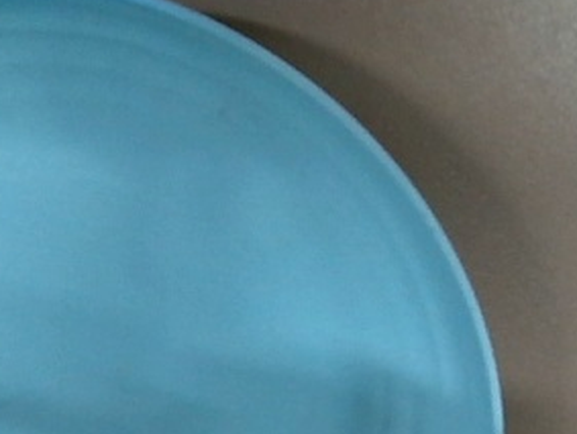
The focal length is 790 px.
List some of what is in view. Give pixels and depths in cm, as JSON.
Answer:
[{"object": "blue plate", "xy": [51, 357], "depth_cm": 18.8}]

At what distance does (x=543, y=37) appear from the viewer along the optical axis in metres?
0.161

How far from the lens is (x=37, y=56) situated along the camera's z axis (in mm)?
170

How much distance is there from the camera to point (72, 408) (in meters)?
0.190

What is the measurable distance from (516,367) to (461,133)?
5.5cm

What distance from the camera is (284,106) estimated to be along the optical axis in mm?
165

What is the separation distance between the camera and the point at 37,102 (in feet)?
0.569

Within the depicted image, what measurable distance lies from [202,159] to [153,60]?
0.022m

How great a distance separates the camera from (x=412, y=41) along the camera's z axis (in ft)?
0.538

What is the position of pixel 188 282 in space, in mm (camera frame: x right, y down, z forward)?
(-23, 15, 179)

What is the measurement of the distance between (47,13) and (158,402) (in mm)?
90

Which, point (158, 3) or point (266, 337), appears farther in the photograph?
point (266, 337)

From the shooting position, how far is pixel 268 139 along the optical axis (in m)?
0.168

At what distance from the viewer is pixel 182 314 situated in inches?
7.14

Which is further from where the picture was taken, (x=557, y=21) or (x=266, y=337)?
(x=266, y=337)

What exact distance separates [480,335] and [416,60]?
5.8 cm

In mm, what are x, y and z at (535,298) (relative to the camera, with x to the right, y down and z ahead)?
(55, 18, 174)
